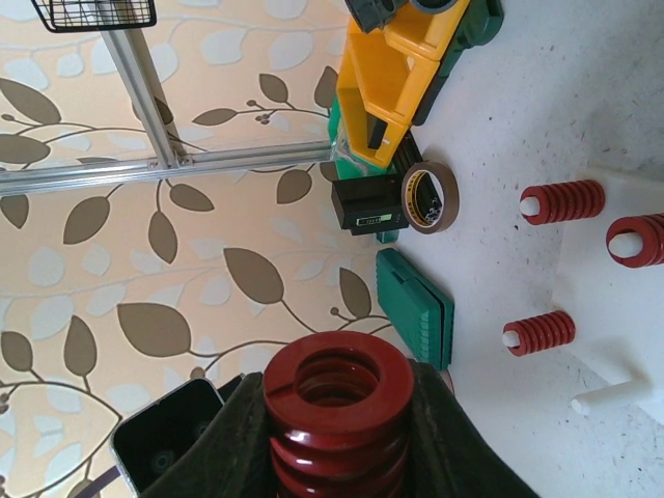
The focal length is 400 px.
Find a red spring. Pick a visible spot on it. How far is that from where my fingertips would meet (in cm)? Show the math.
Where the fingertips would meet: at (332, 386), depth ~ 9.6 cm
Red spring: at (579, 199), depth ~ 29.3 cm
Forward = object depth - fingertip depth = 29.3 - 9.6 = 19.7 cm
Right of the fingertips ~ 18.3 cm
Down from the fingertips ~ -6.8 cm
Straight-line distance = sqrt(forward**2 + right**2 + down**2) = sqrt(19.7**2 + 18.3**2 + (-6.8)**2) = 27.7 cm
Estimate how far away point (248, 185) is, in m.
0.858
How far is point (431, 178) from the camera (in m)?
0.584
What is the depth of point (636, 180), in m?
0.283
